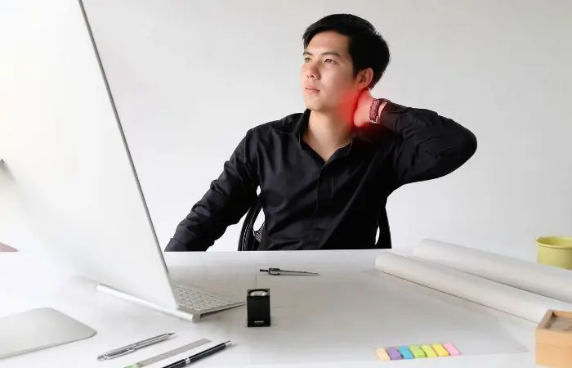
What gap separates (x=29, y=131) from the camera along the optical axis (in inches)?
26.0

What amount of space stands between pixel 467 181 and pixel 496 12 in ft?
2.27

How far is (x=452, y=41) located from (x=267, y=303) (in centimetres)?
165

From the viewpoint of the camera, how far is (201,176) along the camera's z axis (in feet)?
6.82

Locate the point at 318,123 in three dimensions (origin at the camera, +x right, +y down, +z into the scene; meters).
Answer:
(0.12, -0.23, 1.99)

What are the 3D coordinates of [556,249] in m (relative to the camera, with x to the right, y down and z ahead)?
(0.68, 0.16, 1.31)

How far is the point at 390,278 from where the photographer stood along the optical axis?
1081 mm

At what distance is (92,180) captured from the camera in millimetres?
646

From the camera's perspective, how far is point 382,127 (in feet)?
6.44

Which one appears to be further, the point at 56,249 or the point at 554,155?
the point at 554,155

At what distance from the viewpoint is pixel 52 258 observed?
93 centimetres

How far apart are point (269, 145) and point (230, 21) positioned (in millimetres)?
508

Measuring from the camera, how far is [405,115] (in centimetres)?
197

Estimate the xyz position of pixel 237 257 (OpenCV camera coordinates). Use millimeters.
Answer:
(-119, 179, 1277)

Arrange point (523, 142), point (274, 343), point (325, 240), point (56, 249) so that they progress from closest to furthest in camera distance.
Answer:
point (274, 343)
point (56, 249)
point (325, 240)
point (523, 142)

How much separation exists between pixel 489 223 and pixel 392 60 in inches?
30.5

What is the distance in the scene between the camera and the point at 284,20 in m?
2.04

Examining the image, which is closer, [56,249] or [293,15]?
[56,249]

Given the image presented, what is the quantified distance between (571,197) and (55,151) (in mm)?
2149

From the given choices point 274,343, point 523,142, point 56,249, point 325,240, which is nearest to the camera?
point 274,343

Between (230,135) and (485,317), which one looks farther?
(230,135)

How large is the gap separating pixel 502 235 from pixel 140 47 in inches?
64.7

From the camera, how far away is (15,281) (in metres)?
1.05
